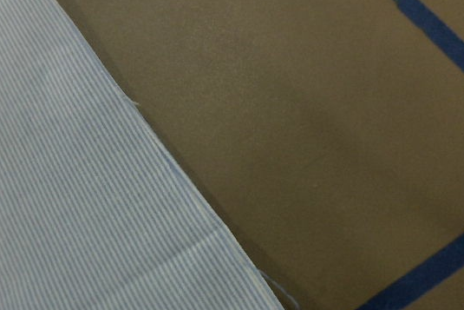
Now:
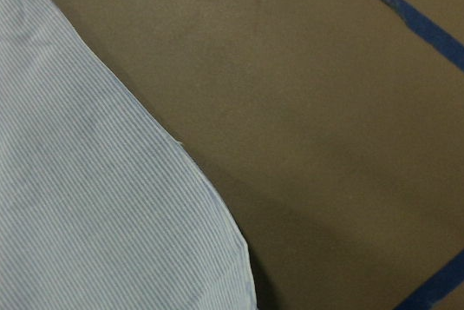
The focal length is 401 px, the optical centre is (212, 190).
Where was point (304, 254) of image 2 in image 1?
[257, 243]
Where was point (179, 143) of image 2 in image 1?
[134, 104]
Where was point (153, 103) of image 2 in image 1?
[113, 61]
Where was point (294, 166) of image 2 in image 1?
[258, 144]
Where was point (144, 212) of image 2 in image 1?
[85, 177]
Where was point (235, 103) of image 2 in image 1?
[203, 70]
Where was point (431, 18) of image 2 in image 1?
[424, 2]
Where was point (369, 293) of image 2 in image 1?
[323, 293]
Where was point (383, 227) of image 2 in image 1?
[347, 221]
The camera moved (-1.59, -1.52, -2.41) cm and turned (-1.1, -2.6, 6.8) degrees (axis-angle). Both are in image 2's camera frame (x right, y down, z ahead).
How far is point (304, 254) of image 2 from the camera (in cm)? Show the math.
In image 1: (257, 243)
Lens distortion: small
With the camera's turn undone = (257, 243) rotated by (1.1, 2.6, -6.8) degrees = (281, 229)
Shift in y = 229 - 254 = -25 px
Pixels from centre = 229 - 190 = 39 px
Depth = (focal length * move down - pixels from centre * move ahead) / shift = (401 * (-1.52) - 39 * (-2.41)) / (-25) = (-609.52 - (-93.99)) / (-25) = -515.53 / (-25) = 20.6 cm
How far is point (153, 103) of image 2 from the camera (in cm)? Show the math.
In image 1: (113, 61)
Lens distortion: small
With the camera's turn undone = (113, 61) rotated by (1.1, 2.6, -6.8) degrees = (117, 65)
Shift in y = 65 - 103 = -38 px
Pixels from centre = 65 - 190 = -125 px
Depth = (focal length * move down - pixels from centre * move ahead) / shift = (401 * (-1.52) - (-125) * (-2.41)) / (-38) = (-609.52 - 301.25) / (-38) = -910.77 / (-38) = 24.0 cm
